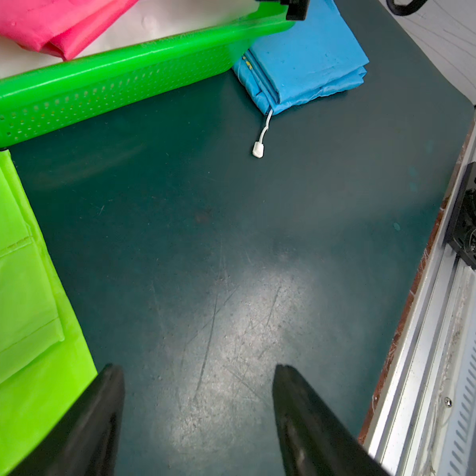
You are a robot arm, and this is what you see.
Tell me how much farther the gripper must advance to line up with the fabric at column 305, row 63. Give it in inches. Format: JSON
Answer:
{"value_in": 13.6}
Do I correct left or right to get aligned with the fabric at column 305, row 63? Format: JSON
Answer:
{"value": "right"}
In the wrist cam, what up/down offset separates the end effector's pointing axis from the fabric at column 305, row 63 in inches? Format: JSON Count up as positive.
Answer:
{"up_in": 4.6}
